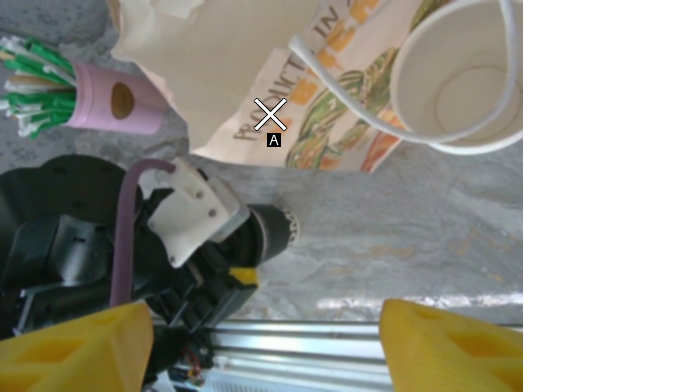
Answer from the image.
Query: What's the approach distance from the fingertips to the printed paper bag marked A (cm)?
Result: approximately 9.1 cm
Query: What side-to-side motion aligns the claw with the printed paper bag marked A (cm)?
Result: right: 0.3 cm
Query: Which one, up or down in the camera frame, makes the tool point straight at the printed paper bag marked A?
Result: up
